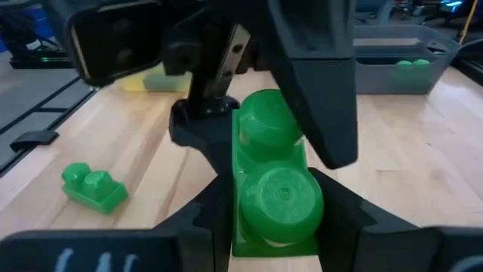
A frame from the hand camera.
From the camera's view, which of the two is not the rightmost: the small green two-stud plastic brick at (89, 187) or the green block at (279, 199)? The small green two-stud plastic brick
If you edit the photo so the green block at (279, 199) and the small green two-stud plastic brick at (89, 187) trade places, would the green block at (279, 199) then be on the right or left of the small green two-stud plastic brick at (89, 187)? Left
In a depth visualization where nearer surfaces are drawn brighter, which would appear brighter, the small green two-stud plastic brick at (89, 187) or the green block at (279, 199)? The green block
